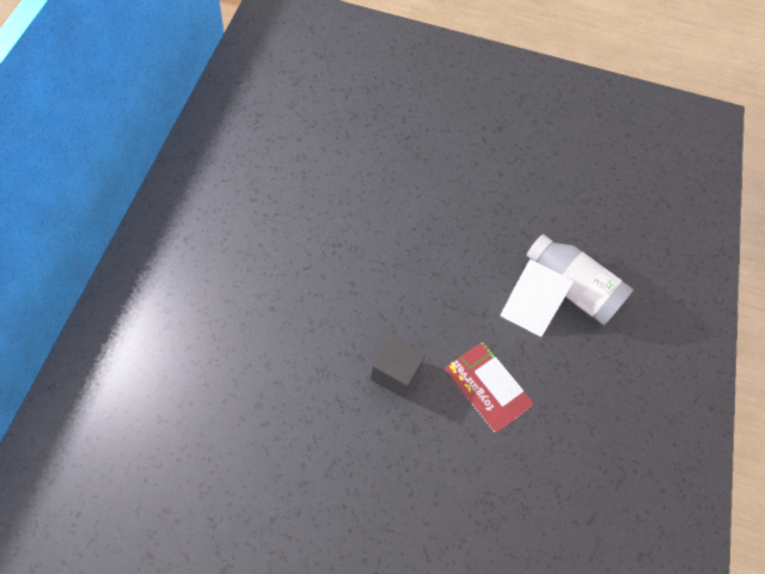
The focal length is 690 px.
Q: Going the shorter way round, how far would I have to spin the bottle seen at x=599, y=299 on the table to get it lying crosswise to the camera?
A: 41 deg.
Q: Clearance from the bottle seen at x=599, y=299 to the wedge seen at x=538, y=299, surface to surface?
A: 9 millimeters.
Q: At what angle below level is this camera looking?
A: 62 deg.
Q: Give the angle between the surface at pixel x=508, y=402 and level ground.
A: 0 deg.
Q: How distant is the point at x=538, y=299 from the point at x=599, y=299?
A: 64 millimeters.
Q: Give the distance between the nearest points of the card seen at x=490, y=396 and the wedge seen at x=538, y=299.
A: 40 millimeters.
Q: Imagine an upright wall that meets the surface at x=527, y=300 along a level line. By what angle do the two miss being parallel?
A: 32 deg.
